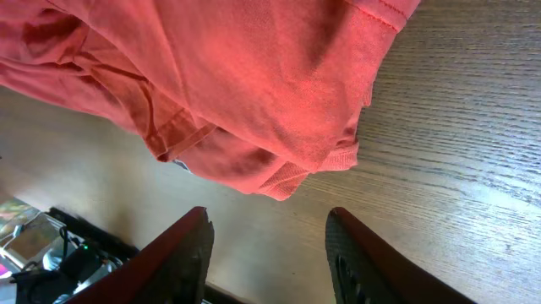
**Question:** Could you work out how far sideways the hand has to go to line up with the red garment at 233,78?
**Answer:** Best guess: 0.7 inches left.

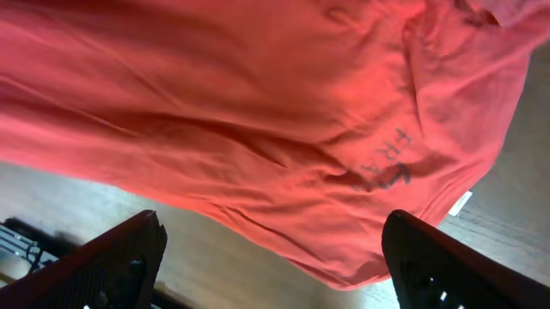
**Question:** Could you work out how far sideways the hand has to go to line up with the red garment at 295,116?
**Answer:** Best guess: 1.0 inches right.

